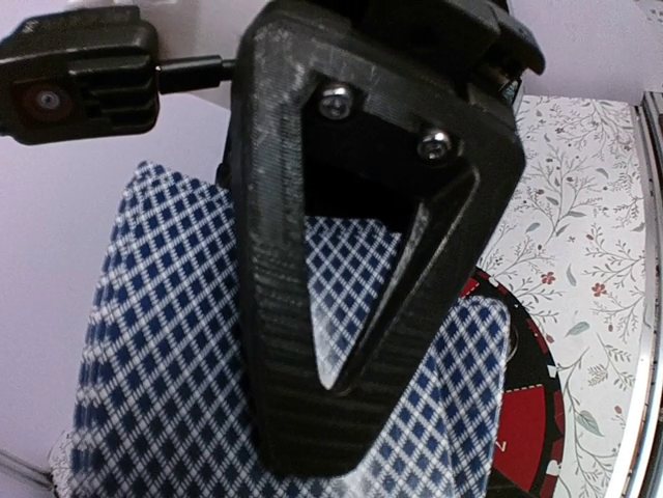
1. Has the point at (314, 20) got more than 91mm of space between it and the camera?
No.
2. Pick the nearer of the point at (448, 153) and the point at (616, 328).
The point at (448, 153).
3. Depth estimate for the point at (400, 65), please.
Close to 64mm.
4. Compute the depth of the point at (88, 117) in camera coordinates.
About 78mm from the camera.
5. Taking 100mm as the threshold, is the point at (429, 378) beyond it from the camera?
No.
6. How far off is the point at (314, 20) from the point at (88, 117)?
I'd say 67mm.
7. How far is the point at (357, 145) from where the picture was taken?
67mm or so.
